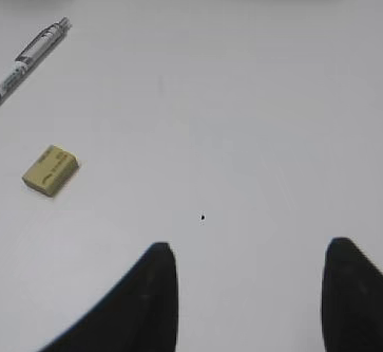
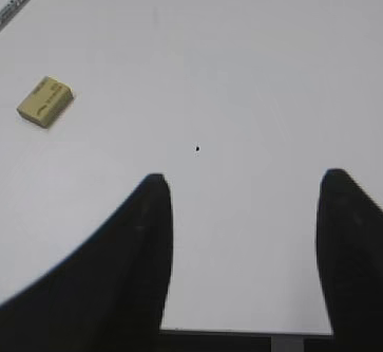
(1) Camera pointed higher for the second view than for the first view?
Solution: No.
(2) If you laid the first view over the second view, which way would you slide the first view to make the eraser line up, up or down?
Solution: Up.
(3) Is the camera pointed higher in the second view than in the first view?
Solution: No.
